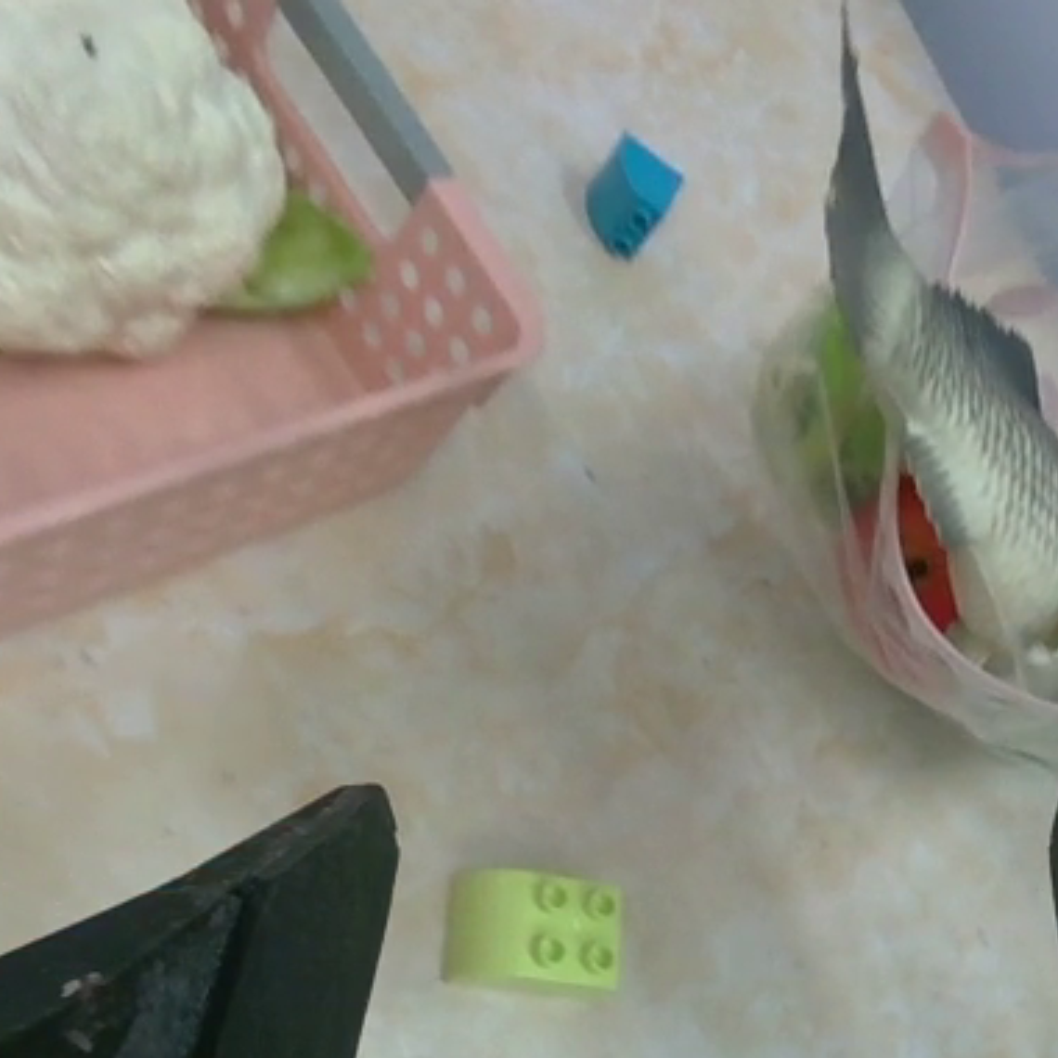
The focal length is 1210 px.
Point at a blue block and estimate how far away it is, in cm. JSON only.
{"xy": [630, 193], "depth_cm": 49.4}
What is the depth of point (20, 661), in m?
0.32
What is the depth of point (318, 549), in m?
0.38
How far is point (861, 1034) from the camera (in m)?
0.43
